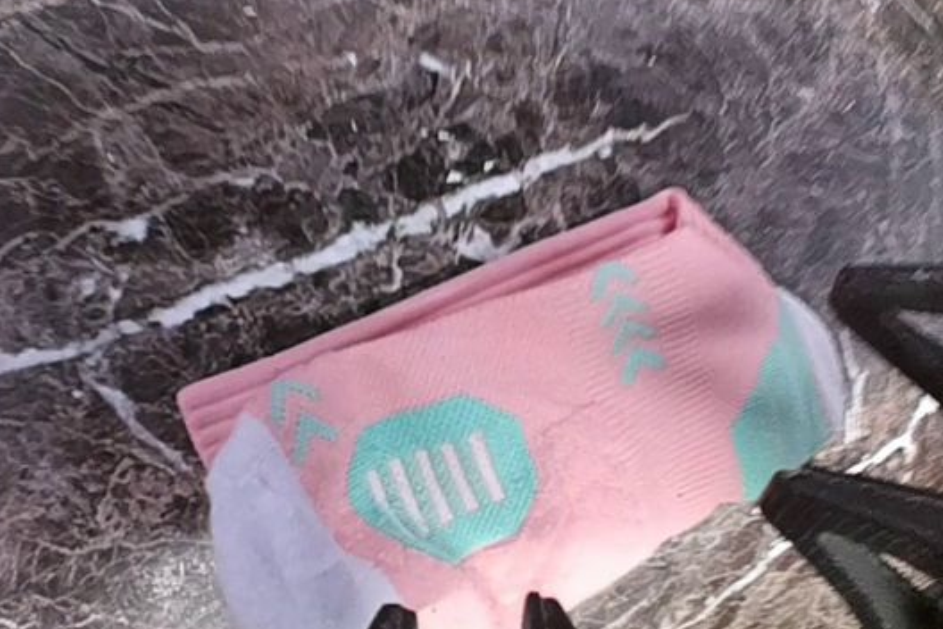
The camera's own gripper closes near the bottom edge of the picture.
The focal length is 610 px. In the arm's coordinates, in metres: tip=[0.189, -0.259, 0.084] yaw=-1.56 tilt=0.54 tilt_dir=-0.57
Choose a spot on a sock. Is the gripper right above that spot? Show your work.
Sock: pixel (500, 436)
Where the gripper would land: (401, 527)
Gap right in the image ≈ 0.026 m
Gap up in the image ≈ 0.020 m
Image right, in the arm's axes = (cos(yaw), sin(yaw)) = (cos(-1.56), sin(-1.56)) = (0.011, -1.000)
Image up, in the arm's axes = (-sin(yaw), cos(yaw)) = (1.000, 0.011)
Move = gap right * image right + gap up * image up = 0.026 * (0.011, -1.000) + 0.020 * (1.000, 0.011) = (0.020, -0.026) m
Goal = tip + move = (0.189, -0.259) + (0.020, -0.026) = (0.209, -0.285) m
Length of the move = sqrt(0.020^2 + (-0.026)^2) = 0.033 m
Lined up (within 0.02 m)? 0.033 >= 0.02, so no
